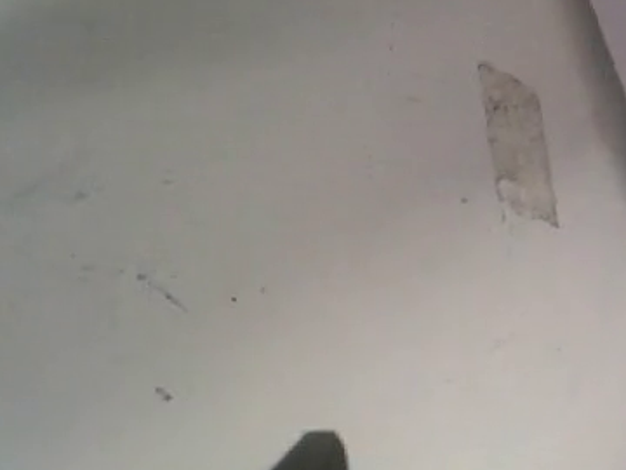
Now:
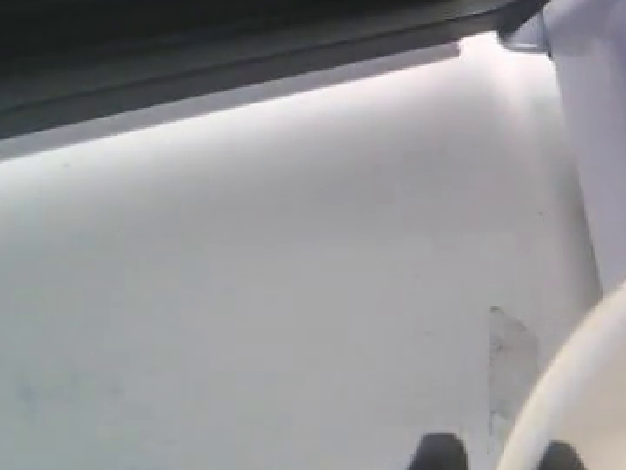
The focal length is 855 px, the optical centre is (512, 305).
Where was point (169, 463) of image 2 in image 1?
[154, 265]
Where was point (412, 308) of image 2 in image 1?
[390, 75]
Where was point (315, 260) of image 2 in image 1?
[269, 33]
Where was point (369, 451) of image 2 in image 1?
[372, 232]
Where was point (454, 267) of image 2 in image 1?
[428, 24]
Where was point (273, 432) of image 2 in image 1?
[262, 222]
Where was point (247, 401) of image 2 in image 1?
[226, 192]
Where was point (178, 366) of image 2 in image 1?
[140, 162]
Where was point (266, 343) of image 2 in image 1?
[233, 128]
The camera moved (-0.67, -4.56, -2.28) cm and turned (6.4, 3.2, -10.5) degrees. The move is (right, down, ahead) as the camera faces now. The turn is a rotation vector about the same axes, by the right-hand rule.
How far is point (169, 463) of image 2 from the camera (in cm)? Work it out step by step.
Same point in image 1: (154, 265)
Lens distortion: small
With the camera's turn undone = (154, 265) rotated by (-6.4, -3.2, 10.5) degrees = (103, 290)
Parallax in y = 290 - 463 = -173 px
Pixels from centre = 290 - 305 = -15 px
Depth = (focal length × move down - pixels from centre × move ahead) / parallax = (855 × (-4.56) - (-15) × (-2.28)) / (-173) = (-3898.8 - 34.2) / (-173) = -3933 / (-173) = 22.7 cm
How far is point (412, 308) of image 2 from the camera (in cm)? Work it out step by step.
Same point in image 1: (390, 75)
Lens distortion: small
With the camera's turn undone = (390, 75) rotated by (-6.4, -3.2, 10.5) degrees = (379, 151)
Parallax in y = 151 - 308 = -157 px
Pixels from centre = 151 - 305 = -154 px
Depth = (focal length × move down - pixels from centre × move ahead) / parallax = (855 × (-4.56) - (-154) × (-2.28)) / (-157) = (-3898.8 - 351.12) / (-157) = -4249.92 / (-157) = 27.1 cm
